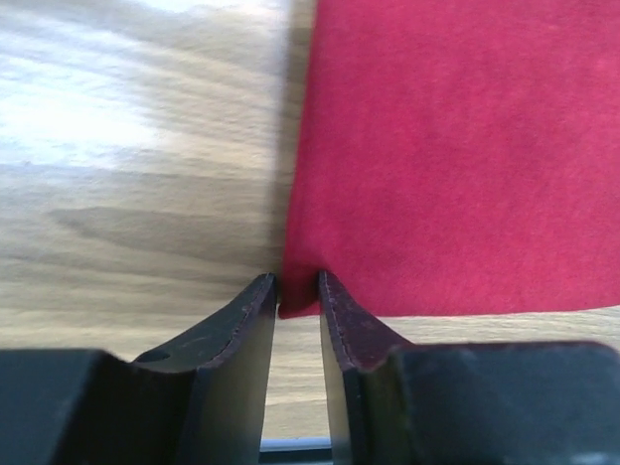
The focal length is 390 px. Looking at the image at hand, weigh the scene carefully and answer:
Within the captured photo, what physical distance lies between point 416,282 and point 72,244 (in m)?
0.124

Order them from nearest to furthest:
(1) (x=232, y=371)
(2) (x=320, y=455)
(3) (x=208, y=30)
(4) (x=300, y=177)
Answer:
1. (1) (x=232, y=371)
2. (3) (x=208, y=30)
3. (4) (x=300, y=177)
4. (2) (x=320, y=455)

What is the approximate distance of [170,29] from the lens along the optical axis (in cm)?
10.6

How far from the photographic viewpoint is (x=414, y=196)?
0.138 meters

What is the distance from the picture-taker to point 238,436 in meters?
0.084

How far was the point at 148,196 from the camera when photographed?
4.92 inches

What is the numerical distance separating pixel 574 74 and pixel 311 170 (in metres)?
0.094

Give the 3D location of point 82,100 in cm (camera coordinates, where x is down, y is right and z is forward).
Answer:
(-3.7, -6.4, 10.9)

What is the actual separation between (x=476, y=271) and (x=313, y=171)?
0.080 meters

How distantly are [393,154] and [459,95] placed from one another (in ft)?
0.091

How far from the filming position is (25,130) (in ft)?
0.357

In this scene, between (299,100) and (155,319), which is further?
(155,319)

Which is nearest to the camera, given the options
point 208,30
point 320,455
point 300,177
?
point 208,30

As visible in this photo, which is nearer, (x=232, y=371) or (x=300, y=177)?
(x=232, y=371)

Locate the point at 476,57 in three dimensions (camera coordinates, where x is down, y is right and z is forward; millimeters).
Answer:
(-55, 52, 121)

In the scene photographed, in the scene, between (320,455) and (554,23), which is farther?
(320,455)

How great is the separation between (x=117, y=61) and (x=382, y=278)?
0.369ft

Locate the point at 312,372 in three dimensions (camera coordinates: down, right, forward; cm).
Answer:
(6.4, 0.1, 17.8)

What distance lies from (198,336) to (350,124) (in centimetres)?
7.8

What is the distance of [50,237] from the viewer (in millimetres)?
124

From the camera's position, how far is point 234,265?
143 millimetres

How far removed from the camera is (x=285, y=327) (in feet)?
0.533

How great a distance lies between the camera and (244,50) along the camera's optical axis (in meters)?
0.113
